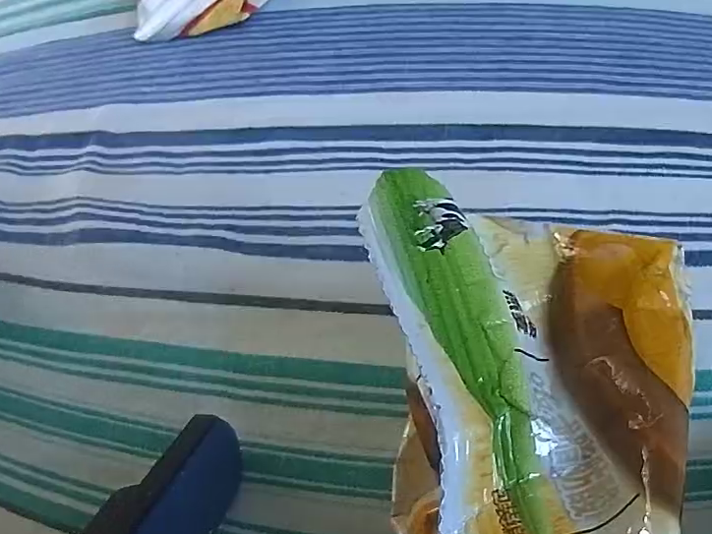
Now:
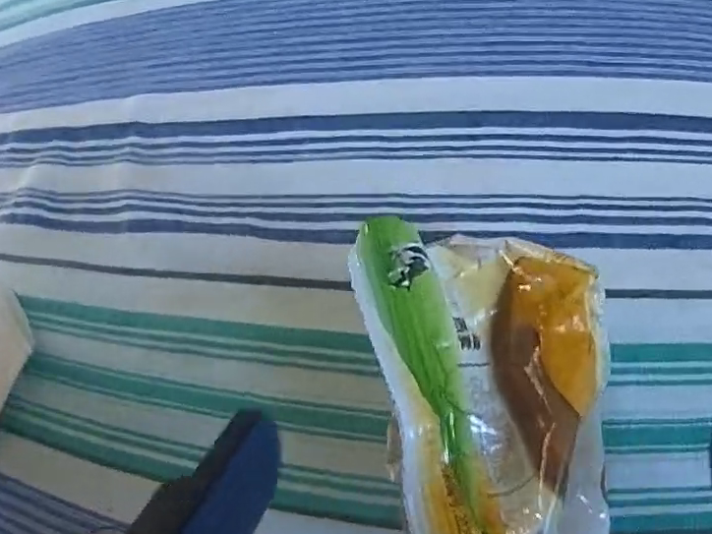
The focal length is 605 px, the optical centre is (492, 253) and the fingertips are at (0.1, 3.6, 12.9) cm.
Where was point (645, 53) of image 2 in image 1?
[666, 75]
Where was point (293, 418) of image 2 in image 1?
[264, 467]
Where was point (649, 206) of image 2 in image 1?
[689, 221]
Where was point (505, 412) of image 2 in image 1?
[579, 419]
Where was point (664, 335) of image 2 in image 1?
out of view
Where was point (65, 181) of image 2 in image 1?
[14, 190]
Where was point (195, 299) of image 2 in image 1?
[148, 320]
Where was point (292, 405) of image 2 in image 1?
[263, 450]
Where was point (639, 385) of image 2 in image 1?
[701, 419]
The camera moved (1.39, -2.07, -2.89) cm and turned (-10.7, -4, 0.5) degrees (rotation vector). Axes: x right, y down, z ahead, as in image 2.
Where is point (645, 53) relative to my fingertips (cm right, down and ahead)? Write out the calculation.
Same point in image 1: (666, 75)
Lens distortion: large, but it mostly cancels out here
Corrected for the turn = (666, 75) rotated by (10.7, 4, -0.5) degrees = (726, -65)
Shift in y = -65 − 53 = -118 px
Pixels from centre = -65 − 253 = -318 px
Depth = (focal length × move down − pixels from centre × move ahead) / shift = (605 × (-2.07) − (-318) × (-2.89)) / (-118) = (-1252.35 − 919.02) / (-118) = -2171.37 / (-118) = 18.4 cm
Right of the camera ≈ 5.0 cm
Down from the camera ≈ -6.5 cm
From the fingertips = (right, down, depth) − fingertips = (5.0, -6.5, 18.4) − (0.1, 3.6, 12.9) = (4.9, -10.1, 5.5) cm
Between the fingers? no
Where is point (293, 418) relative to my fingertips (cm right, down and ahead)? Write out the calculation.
Same point in image 1: (264, 467)
Lens distortion: large, but it mostly cancels out here
Corrected for the turn = (264, 467) rotated by (10.7, 4, -0.5) degrees = (322, 345)
Shift in y = 345 − 418 = -73 px
Pixels from centre = 345 − 253 = 92 px
Depth = (focal length × move down − pixels from centre × move ahead) / shift = (605 × (-2.07) − 92 × (-2.89)) / (-73) = (-1252.35 − (-265.88)) / (-73) = -986.47 / (-73) = 13.5 cm
Right of the camera ≈ -4.7 cm
Down from the camera ≈ 3.9 cm
From the fingertips = (right, down, depth) − fingertips = (-4.7, 3.9, 13.5) − (0.1, 3.6, 12.9) = (-4.8, 0.3, 0.6) cm
Between the fingers? maybe
